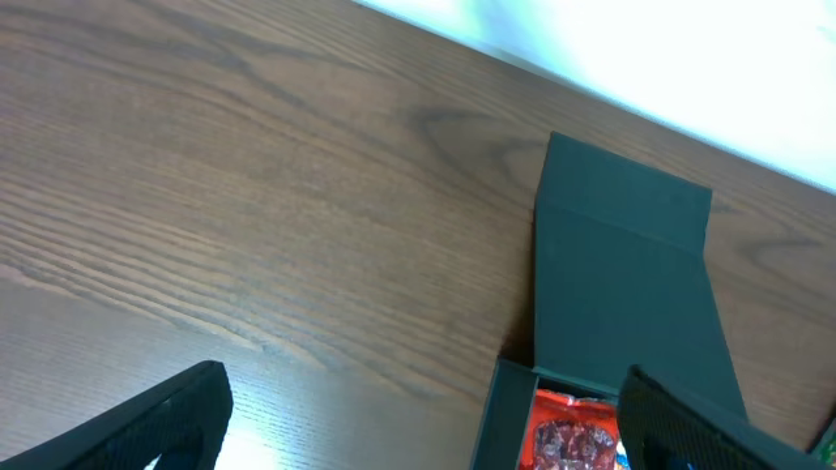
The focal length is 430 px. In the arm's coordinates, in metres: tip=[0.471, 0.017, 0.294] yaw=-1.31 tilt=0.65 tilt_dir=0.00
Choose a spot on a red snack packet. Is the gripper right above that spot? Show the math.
Red snack packet: pixel (570, 443)
Spot straight below the gripper: (355, 327)
Offset right in the image ≈ 0.184 m
Offset up in the image ≈ -0.097 m
Image right, in the arm's axes = (cos(yaw), sin(yaw)) = (cos(-1.31), sin(-1.31)) = (0.258, -0.966)
Image up, in the arm's axes = (-sin(yaw), cos(yaw)) = (0.966, 0.258)
Move = offset right * image right + offset up * image up = 0.184 * (0.258, -0.966) + (-0.097) * (0.966, 0.258) = (-0.046, -0.203) m
Target = tip + move = (0.471, 0.017) + (-0.046, -0.203) = (0.425, -0.186) m
Distance to move = sqrt((-0.046)^2 + (-0.203)^2) = 0.208 m
Lined up (within 0.02 m)? 0.208 >= 0.02, so no
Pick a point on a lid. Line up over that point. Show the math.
Lid: pixel (625, 311)
Spot straight below the gripper: (355, 327)
Offset right in the image ≈ 0.240 m
Offset up in the image ≈ 0.017 m
Image right, in the arm's axes = (cos(yaw), sin(yaw)) = (cos(-1.31), sin(-1.31)) = (0.258, -0.966)
Image up, in the arm's axes = (-sin(yaw), cos(yaw)) = (0.966, 0.258)
Move = offset right * image right + offset up * image up = 0.240 * (0.258, -0.966) + 0.017 * (0.966, 0.258) = (0.078, -0.227) m
Target = tip + move = (0.471, 0.017) + (0.078, -0.227) = (0.549, -0.210) m
Distance to move = sqrt(0.078^2 + (-0.227)^2) = 0.240 m
Lined up already (within 0.02 m)? 0.240 >= 0.02, so no
